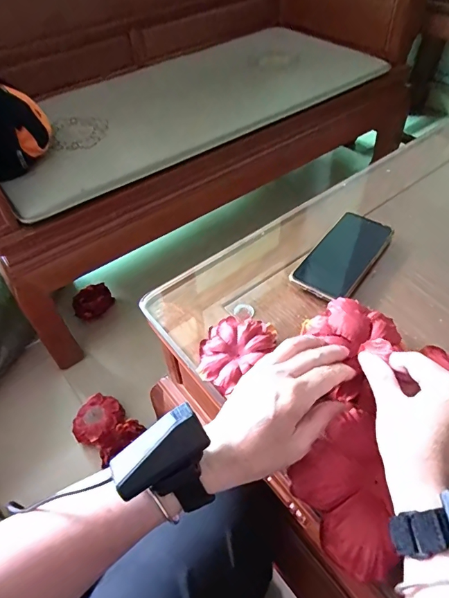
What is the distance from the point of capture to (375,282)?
517 millimetres

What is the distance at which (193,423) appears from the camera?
28.5 cm

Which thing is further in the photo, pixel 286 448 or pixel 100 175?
pixel 100 175

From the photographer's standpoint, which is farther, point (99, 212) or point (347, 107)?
point (347, 107)

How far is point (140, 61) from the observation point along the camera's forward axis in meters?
1.30

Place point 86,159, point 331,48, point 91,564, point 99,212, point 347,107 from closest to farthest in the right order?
point 91,564 < point 99,212 < point 86,159 < point 347,107 < point 331,48

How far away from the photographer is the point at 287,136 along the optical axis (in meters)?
1.07

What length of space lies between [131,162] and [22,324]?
0.52m

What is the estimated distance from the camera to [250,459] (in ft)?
1.01

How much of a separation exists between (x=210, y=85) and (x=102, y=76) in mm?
355

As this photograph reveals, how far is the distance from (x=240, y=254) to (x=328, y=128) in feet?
2.55

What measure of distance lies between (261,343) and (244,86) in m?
1.24

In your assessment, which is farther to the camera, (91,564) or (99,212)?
(99,212)

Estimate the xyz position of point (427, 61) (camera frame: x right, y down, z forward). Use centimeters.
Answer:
(83.3, -97.2, 167.6)

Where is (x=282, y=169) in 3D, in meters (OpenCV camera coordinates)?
(0.162, -0.364, 1.145)

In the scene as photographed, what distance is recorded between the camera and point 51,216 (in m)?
0.79

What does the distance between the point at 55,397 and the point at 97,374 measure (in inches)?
4.58

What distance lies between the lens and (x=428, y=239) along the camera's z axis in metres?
0.66

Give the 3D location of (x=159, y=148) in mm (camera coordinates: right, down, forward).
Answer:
(-187, -435, 1182)

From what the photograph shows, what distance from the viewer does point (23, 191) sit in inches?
35.64

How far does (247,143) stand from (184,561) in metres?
0.87

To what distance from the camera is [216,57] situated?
1360mm

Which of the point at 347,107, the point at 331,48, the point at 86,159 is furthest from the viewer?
the point at 331,48
